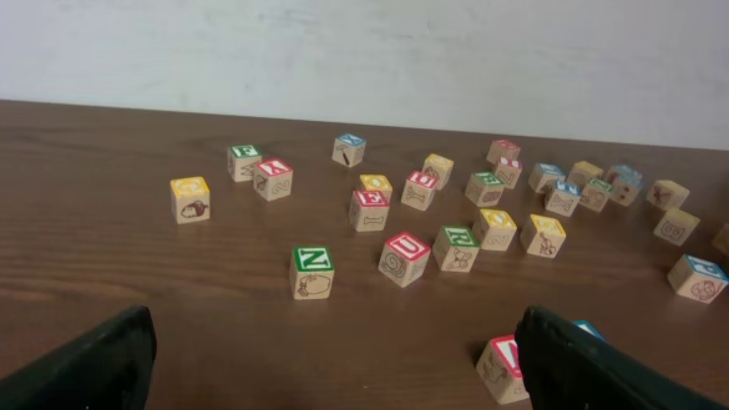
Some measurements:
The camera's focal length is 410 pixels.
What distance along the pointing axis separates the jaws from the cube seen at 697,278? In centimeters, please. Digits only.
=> 23.2
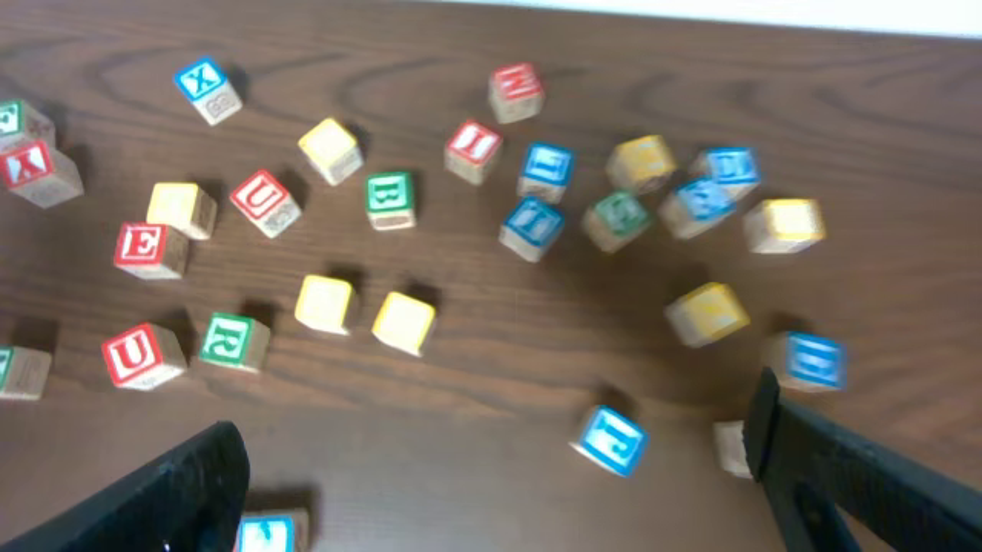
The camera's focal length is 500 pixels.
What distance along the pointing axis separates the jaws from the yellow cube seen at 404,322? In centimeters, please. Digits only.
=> 20.3
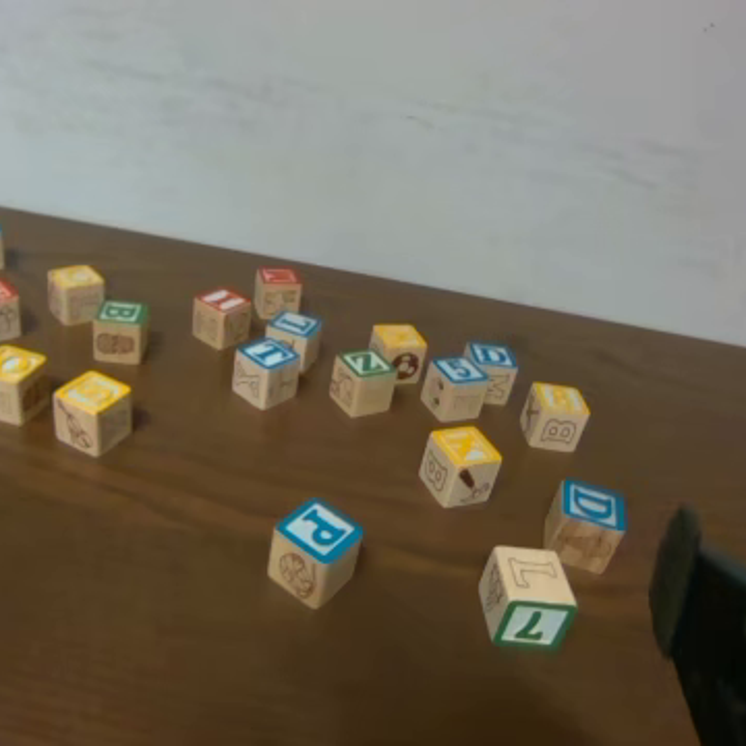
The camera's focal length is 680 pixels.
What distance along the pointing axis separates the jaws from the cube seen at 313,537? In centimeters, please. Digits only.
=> 16.5
